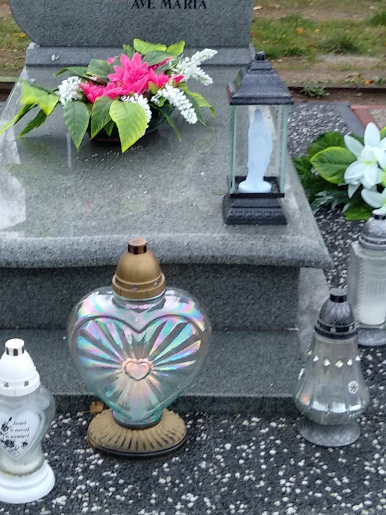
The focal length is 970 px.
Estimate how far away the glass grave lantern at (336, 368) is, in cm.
173.5
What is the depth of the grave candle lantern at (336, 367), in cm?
173.5
